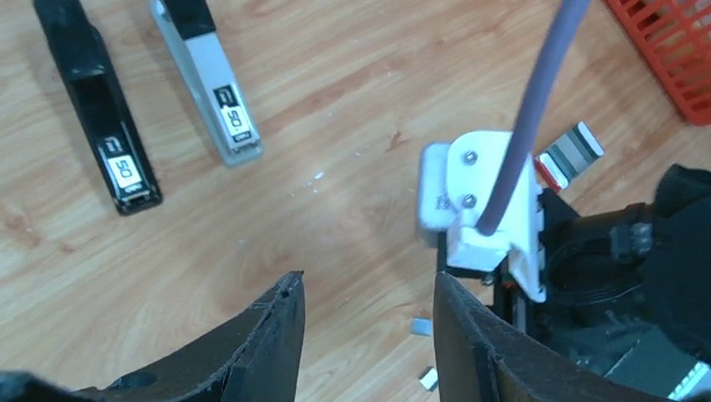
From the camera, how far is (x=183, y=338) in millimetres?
354

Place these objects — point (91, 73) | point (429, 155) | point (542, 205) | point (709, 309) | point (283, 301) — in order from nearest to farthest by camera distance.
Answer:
point (283, 301) → point (709, 309) → point (429, 155) → point (542, 205) → point (91, 73)

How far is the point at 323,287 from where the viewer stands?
0.388 m

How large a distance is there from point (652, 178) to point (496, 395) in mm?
510

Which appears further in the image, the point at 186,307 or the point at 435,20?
the point at 435,20

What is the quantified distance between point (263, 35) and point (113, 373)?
28.0 centimetres

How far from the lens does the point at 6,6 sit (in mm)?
382

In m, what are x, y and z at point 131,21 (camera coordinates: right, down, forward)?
(-0.173, -0.138, 0.403)

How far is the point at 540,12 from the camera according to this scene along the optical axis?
0.517 meters

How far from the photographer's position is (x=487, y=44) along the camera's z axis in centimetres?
48.8

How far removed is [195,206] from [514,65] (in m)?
0.323

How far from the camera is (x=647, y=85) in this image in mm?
531

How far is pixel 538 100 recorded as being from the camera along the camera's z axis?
14.7cm

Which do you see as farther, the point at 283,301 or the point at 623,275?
the point at 623,275

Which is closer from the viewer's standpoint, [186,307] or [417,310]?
[186,307]

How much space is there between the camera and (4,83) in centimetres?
36.8

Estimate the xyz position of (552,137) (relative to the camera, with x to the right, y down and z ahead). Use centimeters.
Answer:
(18.8, -6.1, 48.1)

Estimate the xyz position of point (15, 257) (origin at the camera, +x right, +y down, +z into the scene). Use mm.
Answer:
(-225, 38, 341)

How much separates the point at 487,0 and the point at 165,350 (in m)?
0.425

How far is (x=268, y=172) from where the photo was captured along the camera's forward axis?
400mm

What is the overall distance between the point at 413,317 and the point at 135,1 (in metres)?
0.331

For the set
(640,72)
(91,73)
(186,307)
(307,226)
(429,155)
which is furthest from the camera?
(640,72)

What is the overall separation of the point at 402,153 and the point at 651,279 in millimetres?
288
